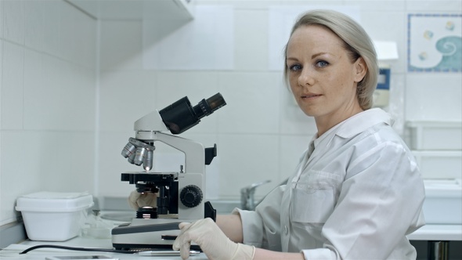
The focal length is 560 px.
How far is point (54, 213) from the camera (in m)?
1.71
